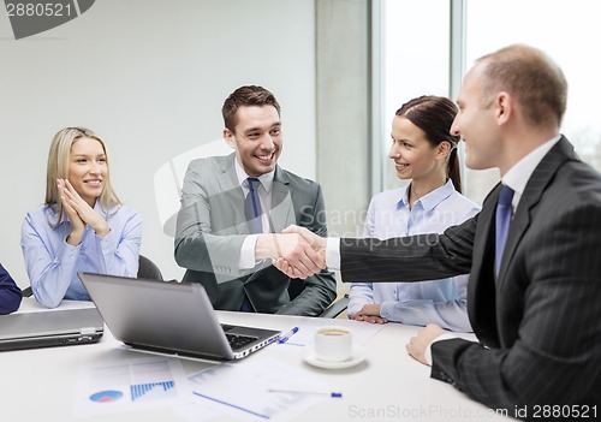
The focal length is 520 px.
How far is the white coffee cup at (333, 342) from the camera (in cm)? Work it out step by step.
Opposite edges: (313, 345), (352, 345)
True size parallel to the image plane ≈ 9.4 cm
Size in pixels = 352 − 313 = 39 px
Depth = focal length × true size ÷ size in pixels = 520 × 9.4 ÷ 39 = 125.3 cm
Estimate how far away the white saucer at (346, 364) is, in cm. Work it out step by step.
Opposite edges: (302, 356), (366, 358)
True size parallel to the image plane ≈ 15.7 cm
Size in pixels = √((366 − 302)² + (358 − 356)²) = 64 px
Depth = focal length × true size ÷ size in pixels = 520 × 15.7 ÷ 64 = 127.6 cm
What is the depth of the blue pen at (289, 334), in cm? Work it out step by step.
Opposite edges: (278, 343), (298, 327)
True size parallel to the image plane ≈ 7.6 cm
Size in pixels = √((298 − 278)² + (343 − 327)²) = 26 px
Depth = focal length × true size ÷ size in pixels = 520 × 7.6 ÷ 26 = 152.0 cm
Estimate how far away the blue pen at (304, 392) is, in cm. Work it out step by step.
Opposite edges: (267, 391), (342, 395)
True size parallel to the image plane ≈ 16.1 cm
Size in pixels = √((342 − 267)² + (395 − 391)²) = 75 px
Depth = focal length × true size ÷ size in pixels = 520 × 16.1 ÷ 75 = 111.6 cm
